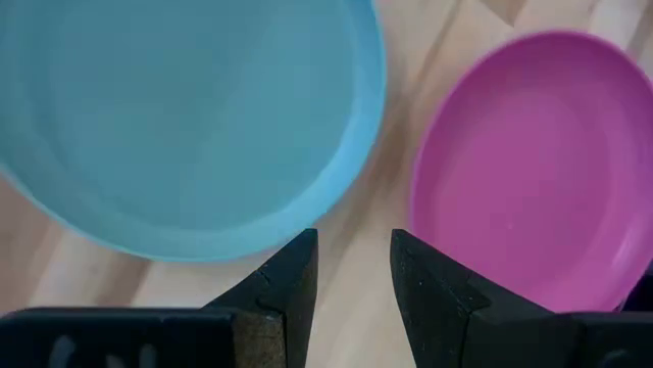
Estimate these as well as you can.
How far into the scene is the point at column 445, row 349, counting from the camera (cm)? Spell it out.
Seven centimetres.
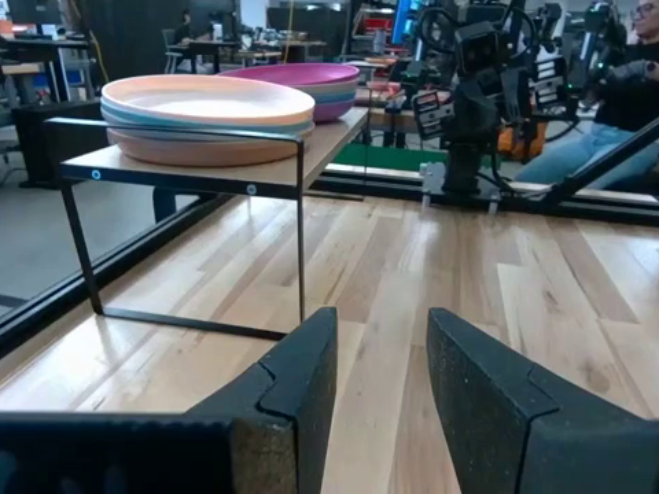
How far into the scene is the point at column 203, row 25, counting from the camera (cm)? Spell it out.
Four hundred seventy-nine centimetres.
